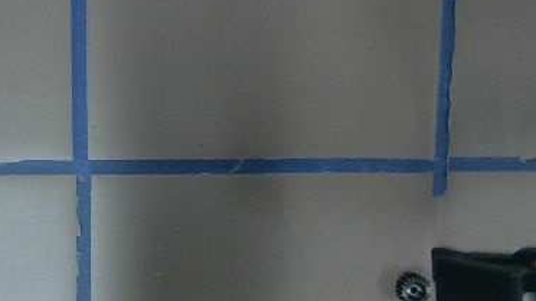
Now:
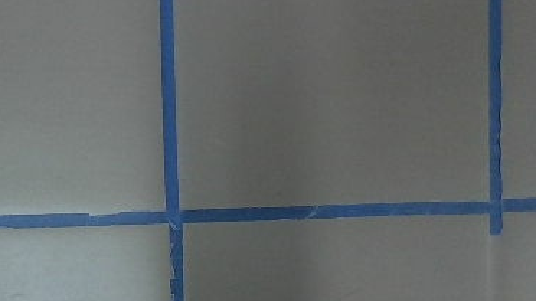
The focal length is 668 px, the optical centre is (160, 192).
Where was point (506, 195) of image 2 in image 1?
[453, 153]
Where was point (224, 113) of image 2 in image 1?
[140, 50]
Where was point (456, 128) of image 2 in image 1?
[400, 77]
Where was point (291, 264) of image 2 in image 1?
[211, 223]
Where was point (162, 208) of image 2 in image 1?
[68, 157]
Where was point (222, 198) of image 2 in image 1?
[136, 147]
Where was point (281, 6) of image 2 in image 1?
out of view
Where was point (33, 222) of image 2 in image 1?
out of view
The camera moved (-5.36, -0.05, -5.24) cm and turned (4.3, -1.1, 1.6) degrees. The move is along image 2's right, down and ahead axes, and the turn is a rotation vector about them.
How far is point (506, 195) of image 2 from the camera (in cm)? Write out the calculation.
Match in image 1: (453, 153)
Lens distortion: small
Corrected for the turn = (453, 153) rotated by (-4.3, 1.1, -1.6) degrees = (467, 195)
Shift in x = 467 - 506 = -39 px
Pixels from centre = 467 - 160 = 307 px
Depth = (focal length * move right - pixels from centre * move ahead) / shift = (668 * (-5.36) - 307 * (-5.24)) / (-39) = (-3580.48 - (-1608.68)) / (-39) = -1971.8 / (-39) = 50.6 cm
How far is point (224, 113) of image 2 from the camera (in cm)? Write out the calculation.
Match in image 1: (140, 50)
Lens distortion: small
Corrected for the turn = (140, 50) rotated by (-4.3, 1.1, -1.6) degrees = (150, 102)
Shift in x = 150 - 224 = -74 px
Pixels from centre = 150 - 160 = -10 px
Depth = (focal length * move right - pixels from centre * move ahead) / shift = (668 * (-5.36) - (-10) * (-5.24)) / (-74) = (-3580.48 - 52.4) / (-74) = -3632.88 / (-74) = 49.1 cm
